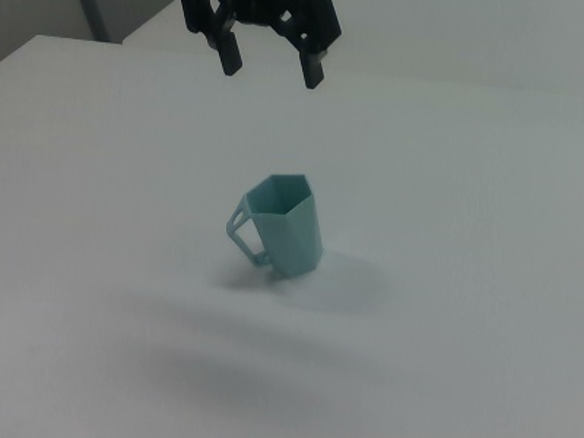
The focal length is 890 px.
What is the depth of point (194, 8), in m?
0.795
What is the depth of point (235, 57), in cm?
83.0
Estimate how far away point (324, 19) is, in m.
0.756
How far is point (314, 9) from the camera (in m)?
0.730
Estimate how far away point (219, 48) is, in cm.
81.2
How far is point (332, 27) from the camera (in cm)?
75.7
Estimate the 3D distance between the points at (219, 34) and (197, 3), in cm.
3.3
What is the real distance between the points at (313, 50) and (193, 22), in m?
0.125
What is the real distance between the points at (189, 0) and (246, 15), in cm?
6.1
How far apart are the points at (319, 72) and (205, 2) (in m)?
0.128
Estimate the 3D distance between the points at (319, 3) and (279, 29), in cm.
4.3
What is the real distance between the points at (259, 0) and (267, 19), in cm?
1.9
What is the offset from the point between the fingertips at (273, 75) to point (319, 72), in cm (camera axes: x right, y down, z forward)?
4.4, 0.0, -3.7
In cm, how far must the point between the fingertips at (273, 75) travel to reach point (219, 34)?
6.1
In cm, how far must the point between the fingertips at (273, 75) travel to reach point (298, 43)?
6.7
